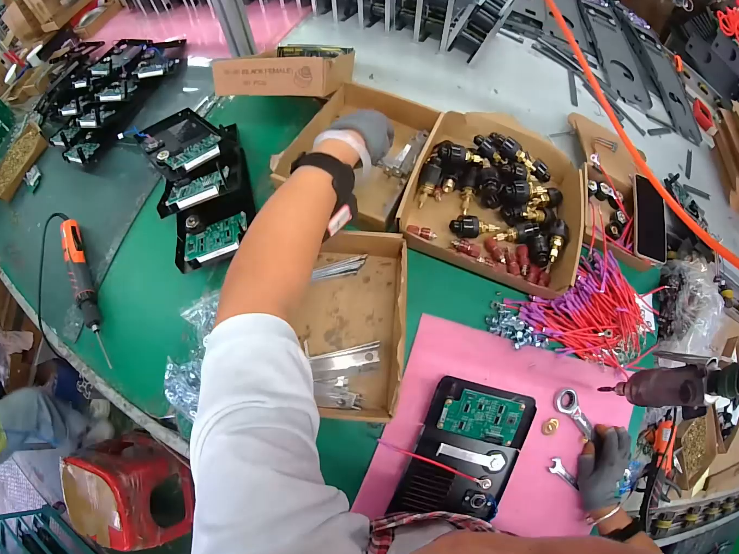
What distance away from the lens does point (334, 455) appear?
384 mm

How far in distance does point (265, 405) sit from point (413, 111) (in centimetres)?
44.1

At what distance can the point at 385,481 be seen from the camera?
0.360 m

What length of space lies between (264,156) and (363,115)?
0.723 ft

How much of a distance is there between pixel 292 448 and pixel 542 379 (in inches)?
14.12

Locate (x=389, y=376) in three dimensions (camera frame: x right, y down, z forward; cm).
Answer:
(2.6, 12.5, 40.8)

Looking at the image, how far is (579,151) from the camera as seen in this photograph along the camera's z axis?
0.523 meters

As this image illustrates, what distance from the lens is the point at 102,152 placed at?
0.505m

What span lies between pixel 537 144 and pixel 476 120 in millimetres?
112

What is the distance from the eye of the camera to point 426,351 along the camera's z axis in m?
0.412

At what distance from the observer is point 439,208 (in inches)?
18.48

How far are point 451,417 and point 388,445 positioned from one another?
0.082 m

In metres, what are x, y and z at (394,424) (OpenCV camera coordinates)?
(0.032, 0.181, 0.382)

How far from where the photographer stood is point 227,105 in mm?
537

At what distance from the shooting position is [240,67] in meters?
0.376

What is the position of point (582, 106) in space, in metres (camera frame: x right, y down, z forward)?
(0.489, -0.366, 0.568)

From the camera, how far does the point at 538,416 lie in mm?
388

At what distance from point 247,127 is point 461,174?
1.223 feet
